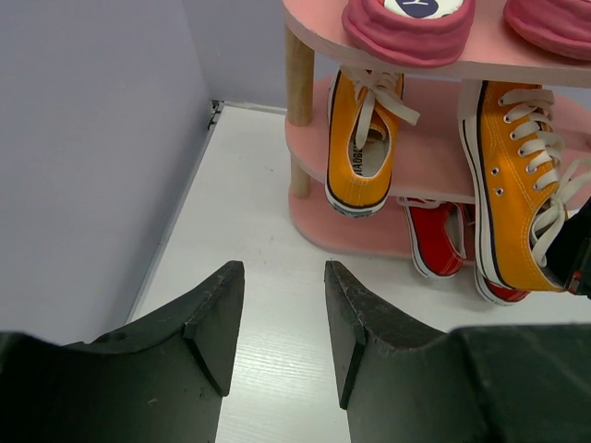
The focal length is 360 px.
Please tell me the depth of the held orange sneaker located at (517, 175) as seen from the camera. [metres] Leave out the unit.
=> 0.320
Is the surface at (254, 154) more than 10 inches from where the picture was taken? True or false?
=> True
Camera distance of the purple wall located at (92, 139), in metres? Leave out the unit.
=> 0.428
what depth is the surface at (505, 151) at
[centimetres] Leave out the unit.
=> 32.7
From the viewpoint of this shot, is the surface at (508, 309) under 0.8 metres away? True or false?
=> True
